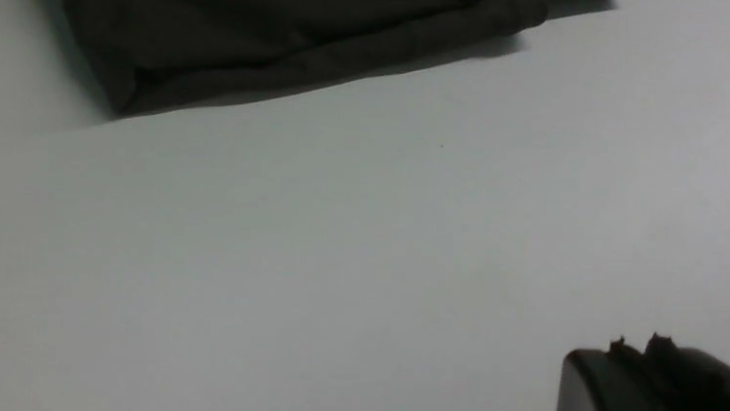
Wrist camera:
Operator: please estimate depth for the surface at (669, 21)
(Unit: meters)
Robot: The surface at (669, 21) sits about 0.636 m away.
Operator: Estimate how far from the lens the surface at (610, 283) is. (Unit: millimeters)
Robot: Around 492 mm.
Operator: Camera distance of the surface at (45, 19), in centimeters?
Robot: Somewhere near 45.1 cm.
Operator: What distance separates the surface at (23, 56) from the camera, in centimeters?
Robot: Roughly 43.5 cm.
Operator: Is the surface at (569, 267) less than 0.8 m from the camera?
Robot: yes
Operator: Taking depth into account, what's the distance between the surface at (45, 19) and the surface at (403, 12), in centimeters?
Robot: Straight line: 20.3 cm.
